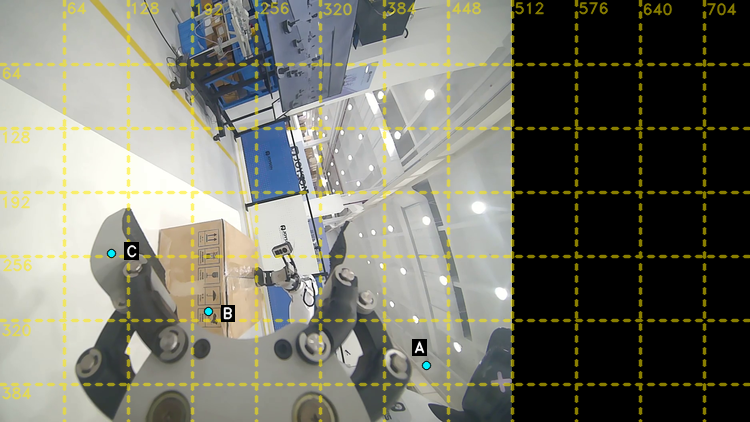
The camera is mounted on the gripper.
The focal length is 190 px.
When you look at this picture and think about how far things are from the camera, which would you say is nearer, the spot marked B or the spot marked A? the spot marked B
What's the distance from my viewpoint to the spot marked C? 0.08 m
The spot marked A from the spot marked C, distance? 7.01 m
